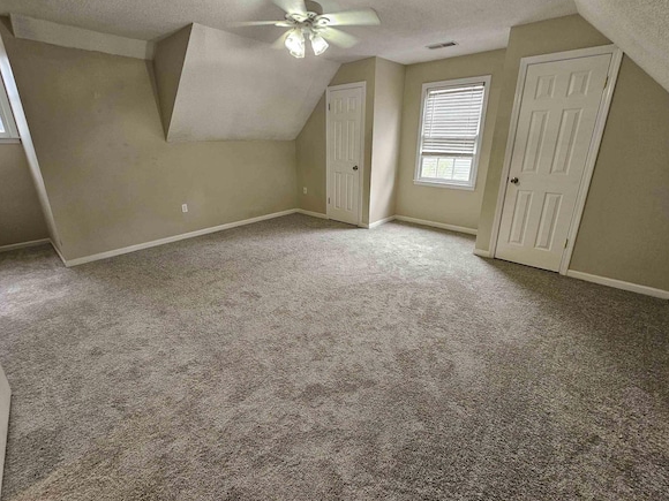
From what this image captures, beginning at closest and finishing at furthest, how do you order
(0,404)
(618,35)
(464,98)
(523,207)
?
(0,404), (618,35), (523,207), (464,98)

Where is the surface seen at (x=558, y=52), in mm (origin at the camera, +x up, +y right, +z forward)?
(1760, 1983, 2714)

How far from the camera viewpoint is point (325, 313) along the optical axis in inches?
97.2

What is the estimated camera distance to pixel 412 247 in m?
3.91

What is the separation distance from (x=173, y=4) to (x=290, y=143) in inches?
115

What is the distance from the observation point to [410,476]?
51.6 inches

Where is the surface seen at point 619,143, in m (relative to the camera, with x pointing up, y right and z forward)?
(0.92, 2.43, 2.65)

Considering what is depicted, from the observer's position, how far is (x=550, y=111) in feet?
9.43

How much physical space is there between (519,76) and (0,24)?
4.68 m

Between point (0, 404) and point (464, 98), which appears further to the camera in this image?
point (464, 98)

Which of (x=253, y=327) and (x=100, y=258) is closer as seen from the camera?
(x=253, y=327)

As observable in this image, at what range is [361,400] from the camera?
5.49 feet

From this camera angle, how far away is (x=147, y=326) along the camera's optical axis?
2300 millimetres

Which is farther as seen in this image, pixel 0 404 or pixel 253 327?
pixel 253 327

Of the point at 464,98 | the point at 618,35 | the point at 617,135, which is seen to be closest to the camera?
the point at 618,35

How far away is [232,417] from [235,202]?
3.70 m

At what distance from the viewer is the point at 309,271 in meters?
3.23

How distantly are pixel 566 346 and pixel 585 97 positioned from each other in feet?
7.10

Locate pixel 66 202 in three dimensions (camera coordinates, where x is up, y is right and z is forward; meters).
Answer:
(0.52, -2.86, 3.23)

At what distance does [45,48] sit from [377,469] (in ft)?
14.3

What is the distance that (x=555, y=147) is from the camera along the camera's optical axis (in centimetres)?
293

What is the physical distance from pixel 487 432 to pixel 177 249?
370 centimetres

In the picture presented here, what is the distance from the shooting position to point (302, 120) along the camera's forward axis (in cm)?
496
